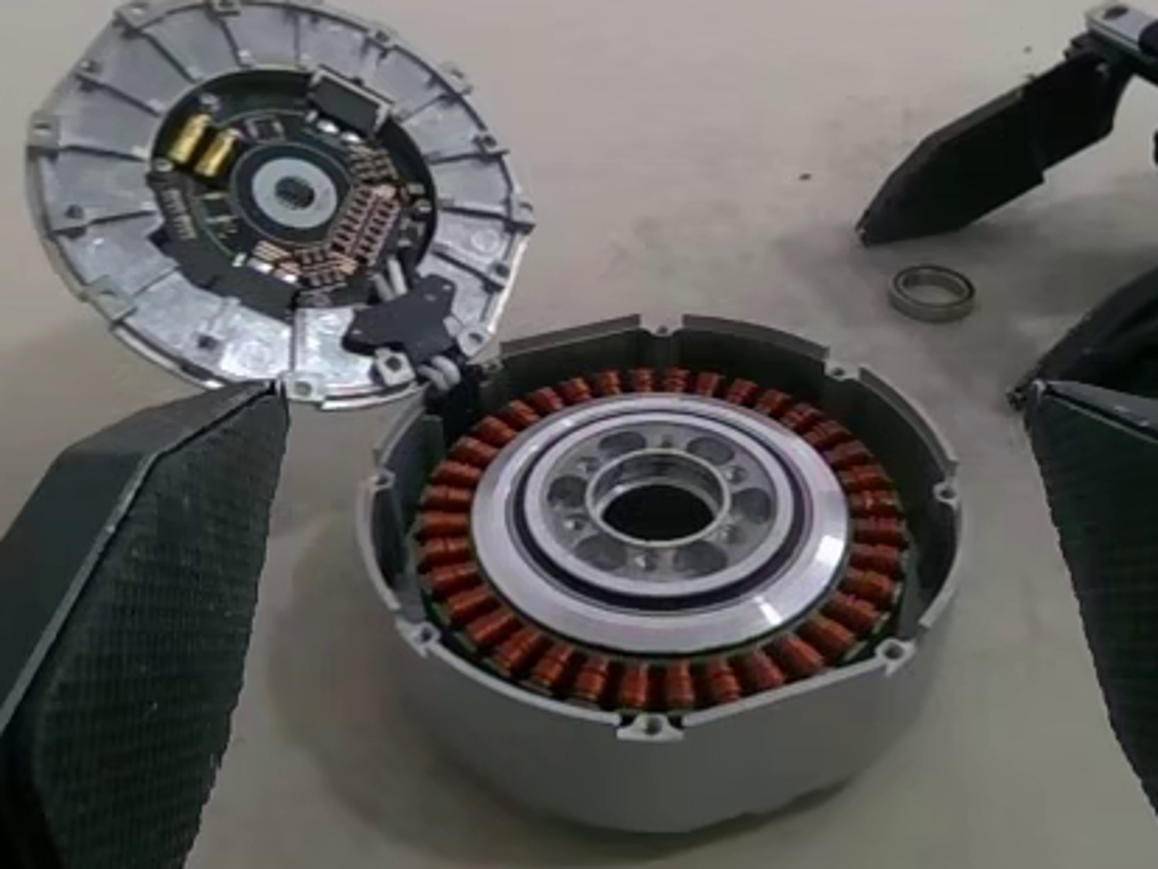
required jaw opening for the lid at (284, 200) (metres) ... 0.08
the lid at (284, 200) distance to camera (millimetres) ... 178
